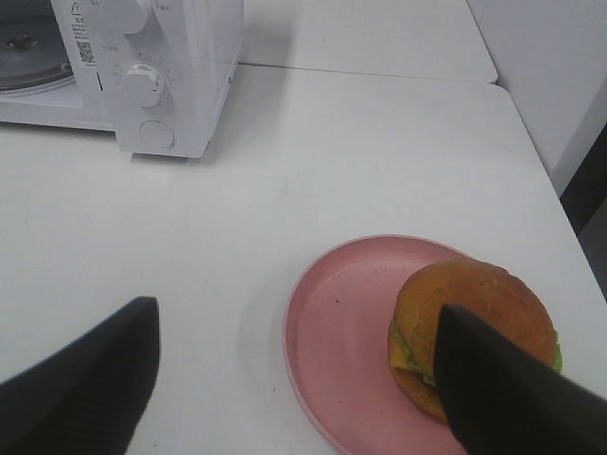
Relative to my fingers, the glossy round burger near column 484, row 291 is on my right.
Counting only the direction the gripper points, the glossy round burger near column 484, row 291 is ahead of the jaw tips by 15.0 cm.
